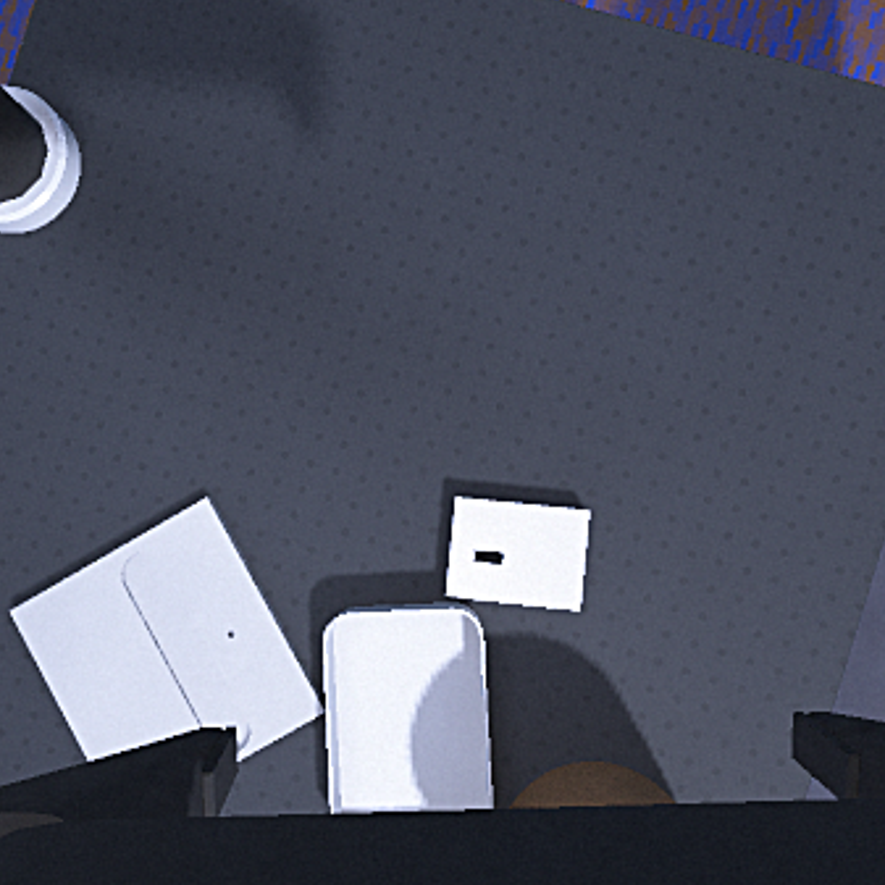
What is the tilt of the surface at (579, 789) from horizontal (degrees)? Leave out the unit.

88

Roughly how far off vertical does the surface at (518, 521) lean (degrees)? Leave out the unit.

90

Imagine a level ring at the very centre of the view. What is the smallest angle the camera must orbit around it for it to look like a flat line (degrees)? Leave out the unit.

84

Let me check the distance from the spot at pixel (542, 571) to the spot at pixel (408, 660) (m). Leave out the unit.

0.10

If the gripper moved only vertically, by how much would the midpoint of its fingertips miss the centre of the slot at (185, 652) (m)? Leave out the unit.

0.19

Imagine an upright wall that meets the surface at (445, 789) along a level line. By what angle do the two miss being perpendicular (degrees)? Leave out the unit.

0

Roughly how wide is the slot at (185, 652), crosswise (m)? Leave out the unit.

0.03

